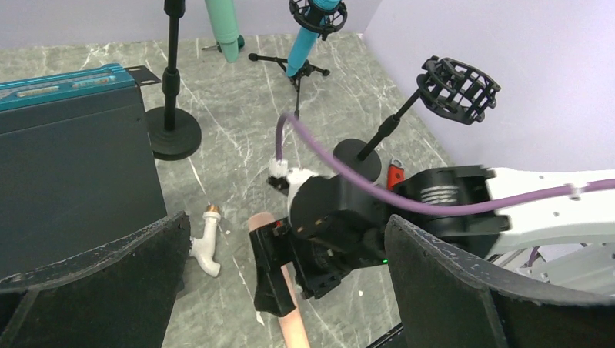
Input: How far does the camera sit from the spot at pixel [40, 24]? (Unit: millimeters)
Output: 559 mm.
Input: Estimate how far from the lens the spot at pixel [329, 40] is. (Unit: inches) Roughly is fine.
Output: 36 in.
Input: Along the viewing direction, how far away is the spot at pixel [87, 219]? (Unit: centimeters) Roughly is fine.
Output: 30 cm.
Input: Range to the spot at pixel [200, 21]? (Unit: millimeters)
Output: 711 mm.
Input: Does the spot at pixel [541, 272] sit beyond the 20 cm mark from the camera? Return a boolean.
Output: True
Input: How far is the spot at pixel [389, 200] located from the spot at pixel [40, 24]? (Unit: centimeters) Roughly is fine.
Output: 66 cm.
